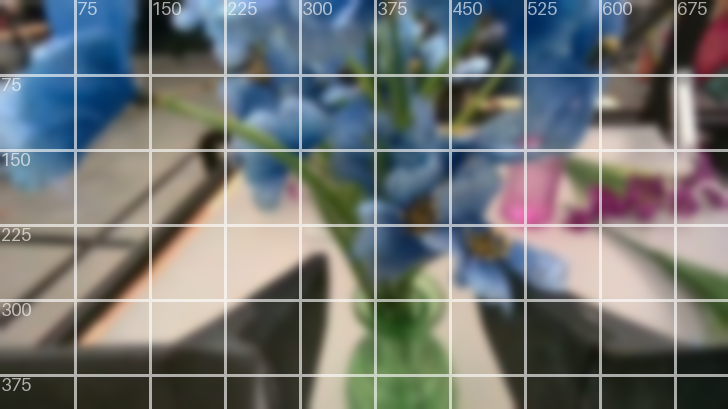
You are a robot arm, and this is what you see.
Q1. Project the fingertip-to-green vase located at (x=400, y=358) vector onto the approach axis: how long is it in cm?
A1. 7.1

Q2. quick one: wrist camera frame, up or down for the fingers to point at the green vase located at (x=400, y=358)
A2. down

